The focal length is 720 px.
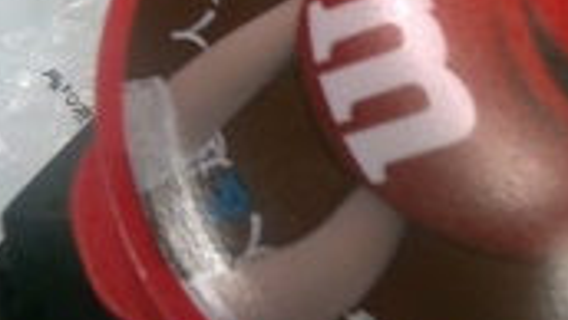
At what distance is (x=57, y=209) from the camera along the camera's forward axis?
0.215 ft

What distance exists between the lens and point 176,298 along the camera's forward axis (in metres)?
0.047

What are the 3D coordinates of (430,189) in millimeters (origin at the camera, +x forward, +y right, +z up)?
(47, 10, -2)

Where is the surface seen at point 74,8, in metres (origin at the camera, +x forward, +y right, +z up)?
(0.128, -0.036, 0.026)

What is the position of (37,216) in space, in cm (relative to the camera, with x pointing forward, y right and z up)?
(6.5, -2.0, -0.5)

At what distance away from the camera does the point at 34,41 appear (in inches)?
5.01

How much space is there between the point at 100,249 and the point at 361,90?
0.084ft

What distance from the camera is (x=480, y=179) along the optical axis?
4.7 centimetres

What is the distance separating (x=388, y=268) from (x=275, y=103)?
0.014 metres

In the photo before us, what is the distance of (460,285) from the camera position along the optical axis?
45mm

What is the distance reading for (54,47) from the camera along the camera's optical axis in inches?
4.99

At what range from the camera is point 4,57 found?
0.418 ft

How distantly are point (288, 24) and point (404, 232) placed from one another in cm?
1.8

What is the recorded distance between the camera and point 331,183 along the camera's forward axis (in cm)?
4.8

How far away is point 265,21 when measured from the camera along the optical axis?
0.053 metres
